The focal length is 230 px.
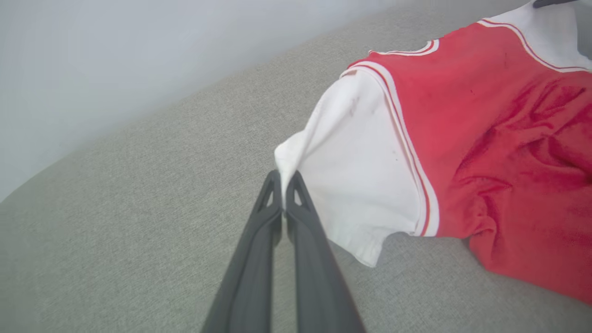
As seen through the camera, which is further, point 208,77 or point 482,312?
point 208,77

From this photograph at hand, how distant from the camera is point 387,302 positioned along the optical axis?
0.184m

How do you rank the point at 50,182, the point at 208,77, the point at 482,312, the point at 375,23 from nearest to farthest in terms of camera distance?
the point at 482,312 < the point at 50,182 < the point at 375,23 < the point at 208,77

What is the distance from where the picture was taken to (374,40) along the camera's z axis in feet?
1.161

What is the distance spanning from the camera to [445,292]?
184 millimetres

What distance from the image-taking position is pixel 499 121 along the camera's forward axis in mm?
236

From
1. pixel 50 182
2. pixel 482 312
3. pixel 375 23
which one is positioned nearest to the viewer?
pixel 482 312

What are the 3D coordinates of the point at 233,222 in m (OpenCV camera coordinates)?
(-0.062, 0.063, 0.226)

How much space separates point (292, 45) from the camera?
0.545 metres

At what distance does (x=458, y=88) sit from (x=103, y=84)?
0.567 metres

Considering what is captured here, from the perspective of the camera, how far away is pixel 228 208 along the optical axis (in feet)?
0.769

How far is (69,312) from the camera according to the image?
0.204 m

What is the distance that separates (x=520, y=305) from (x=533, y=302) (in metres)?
0.013

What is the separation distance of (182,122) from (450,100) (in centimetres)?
32.8

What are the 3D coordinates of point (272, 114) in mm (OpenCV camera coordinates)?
(-30, -59, 295)

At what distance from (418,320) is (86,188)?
1.276ft

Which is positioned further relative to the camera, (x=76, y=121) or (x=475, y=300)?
(x=76, y=121)

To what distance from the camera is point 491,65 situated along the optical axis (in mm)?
257

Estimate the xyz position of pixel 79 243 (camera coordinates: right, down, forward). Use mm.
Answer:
(-238, 93, 238)

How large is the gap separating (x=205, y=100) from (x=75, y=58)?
0.253 m

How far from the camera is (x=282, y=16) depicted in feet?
1.600

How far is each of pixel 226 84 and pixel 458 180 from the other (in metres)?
0.324
